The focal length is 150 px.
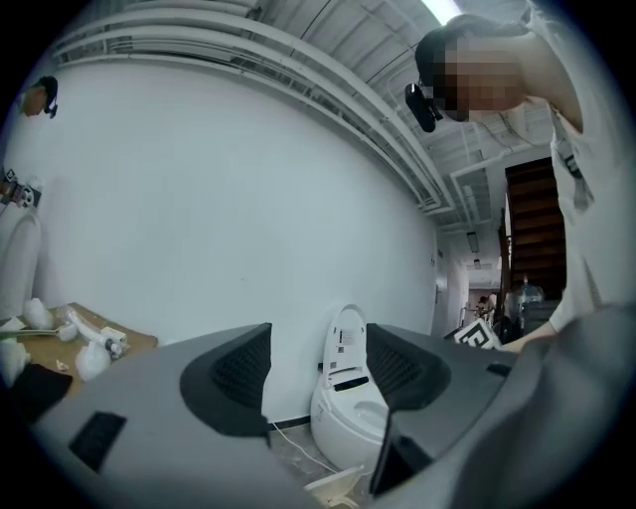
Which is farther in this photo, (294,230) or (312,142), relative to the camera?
(312,142)

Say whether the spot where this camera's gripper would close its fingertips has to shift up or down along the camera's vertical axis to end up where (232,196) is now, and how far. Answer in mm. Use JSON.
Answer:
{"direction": "up", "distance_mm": 364}

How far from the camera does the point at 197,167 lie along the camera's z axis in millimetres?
621

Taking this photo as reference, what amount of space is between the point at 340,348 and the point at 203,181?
1.265 m

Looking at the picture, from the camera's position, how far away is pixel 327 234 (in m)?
1.030

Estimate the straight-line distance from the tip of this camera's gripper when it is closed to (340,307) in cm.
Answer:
89.4

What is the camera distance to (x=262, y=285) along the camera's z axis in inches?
30.20

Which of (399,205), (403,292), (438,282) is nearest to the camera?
(403,292)

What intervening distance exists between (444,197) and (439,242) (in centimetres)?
114.6

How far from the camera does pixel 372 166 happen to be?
1470 millimetres

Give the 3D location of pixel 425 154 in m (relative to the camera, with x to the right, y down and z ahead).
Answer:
(1.108, -1.026, 1.191)

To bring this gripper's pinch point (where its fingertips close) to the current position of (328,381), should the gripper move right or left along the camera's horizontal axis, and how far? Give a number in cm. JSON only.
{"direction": "right", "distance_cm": 4.9}

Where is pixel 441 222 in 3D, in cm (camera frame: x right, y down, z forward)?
(248.9, -63.5, 251.1)

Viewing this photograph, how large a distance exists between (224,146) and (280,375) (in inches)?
55.84

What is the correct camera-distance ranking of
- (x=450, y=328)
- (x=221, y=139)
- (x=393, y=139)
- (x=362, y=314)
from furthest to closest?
1. (x=450, y=328)
2. (x=393, y=139)
3. (x=362, y=314)
4. (x=221, y=139)

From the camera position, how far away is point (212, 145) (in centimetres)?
66.2

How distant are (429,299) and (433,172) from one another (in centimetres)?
180.2

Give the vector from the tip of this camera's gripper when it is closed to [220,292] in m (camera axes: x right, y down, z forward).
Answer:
(-0.492, 0.140, 0.539)

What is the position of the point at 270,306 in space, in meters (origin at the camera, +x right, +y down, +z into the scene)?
(-0.262, 0.291, 0.775)

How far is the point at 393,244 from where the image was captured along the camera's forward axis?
1474mm

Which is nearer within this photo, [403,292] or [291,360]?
[291,360]

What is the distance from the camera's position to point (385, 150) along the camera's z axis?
1.392 meters

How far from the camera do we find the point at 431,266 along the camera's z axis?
6.863 ft

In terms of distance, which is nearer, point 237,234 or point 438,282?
point 237,234

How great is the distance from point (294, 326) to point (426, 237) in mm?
2342

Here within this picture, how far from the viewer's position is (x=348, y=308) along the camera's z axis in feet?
3.255

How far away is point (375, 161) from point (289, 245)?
1.458m
